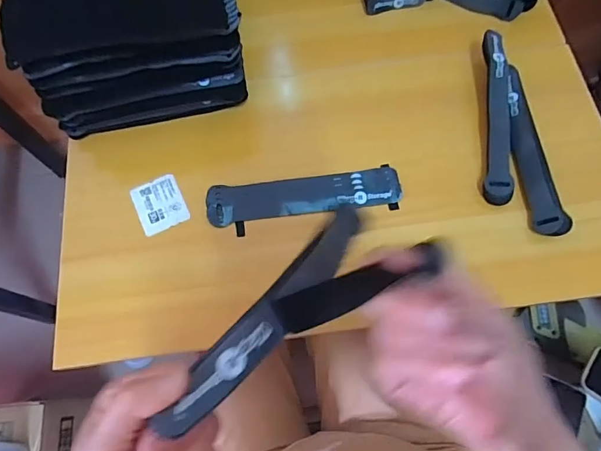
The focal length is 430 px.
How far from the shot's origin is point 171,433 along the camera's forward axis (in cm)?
18.7

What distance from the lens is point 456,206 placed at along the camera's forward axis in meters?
0.448

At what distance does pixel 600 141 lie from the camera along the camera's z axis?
462 millimetres

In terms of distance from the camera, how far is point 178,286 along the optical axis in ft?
1.358

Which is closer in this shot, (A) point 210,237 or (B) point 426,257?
(B) point 426,257

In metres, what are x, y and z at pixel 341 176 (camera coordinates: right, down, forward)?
(0.044, -0.052, 0.459)

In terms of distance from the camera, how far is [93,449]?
7.37 inches

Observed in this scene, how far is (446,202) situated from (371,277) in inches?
10.80

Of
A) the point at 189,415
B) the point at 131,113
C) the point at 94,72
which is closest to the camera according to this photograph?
the point at 189,415

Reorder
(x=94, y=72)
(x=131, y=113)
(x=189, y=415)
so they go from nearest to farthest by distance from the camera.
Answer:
(x=189, y=415) → (x=94, y=72) → (x=131, y=113)

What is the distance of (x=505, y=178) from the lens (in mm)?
432

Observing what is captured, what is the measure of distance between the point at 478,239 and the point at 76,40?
455 millimetres

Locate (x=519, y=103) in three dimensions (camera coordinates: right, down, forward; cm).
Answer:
(23.9, -13.3, 47.0)

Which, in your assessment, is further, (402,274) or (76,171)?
(76,171)

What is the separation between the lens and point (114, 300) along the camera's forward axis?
1.337 feet

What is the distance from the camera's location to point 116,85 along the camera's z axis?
431 mm

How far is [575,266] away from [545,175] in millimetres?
94

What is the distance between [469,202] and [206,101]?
30.3cm

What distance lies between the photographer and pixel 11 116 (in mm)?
788

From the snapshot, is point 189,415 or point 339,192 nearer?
point 189,415

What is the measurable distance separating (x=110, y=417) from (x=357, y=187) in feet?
1.059

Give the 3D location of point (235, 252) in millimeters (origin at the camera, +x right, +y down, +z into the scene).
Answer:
(-65, 27, 428)

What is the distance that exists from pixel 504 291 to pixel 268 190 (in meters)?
0.257
